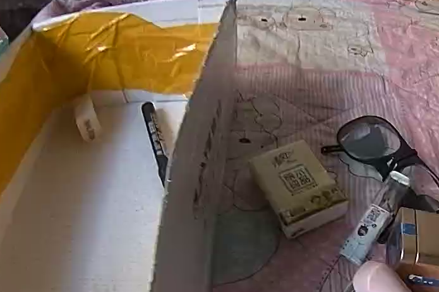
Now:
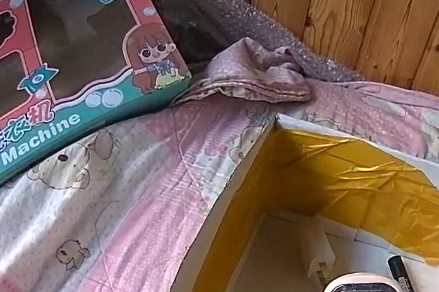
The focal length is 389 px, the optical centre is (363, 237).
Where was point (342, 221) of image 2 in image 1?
[107, 88]
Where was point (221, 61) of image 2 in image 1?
[34, 20]
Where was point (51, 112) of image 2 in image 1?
out of view
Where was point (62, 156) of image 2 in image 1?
out of view
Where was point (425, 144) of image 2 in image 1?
hidden
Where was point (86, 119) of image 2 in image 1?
out of view
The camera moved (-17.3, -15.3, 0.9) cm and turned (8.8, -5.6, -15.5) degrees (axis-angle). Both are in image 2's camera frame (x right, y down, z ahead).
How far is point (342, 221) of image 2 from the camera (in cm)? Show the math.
Same point in image 1: (107, 88)
Lens distortion: too large to triangulate
Depth ~ 36.4 cm
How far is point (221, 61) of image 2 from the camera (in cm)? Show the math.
Same point in image 1: (34, 20)
Lens distortion: too large to triangulate
Depth ~ 43.3 cm
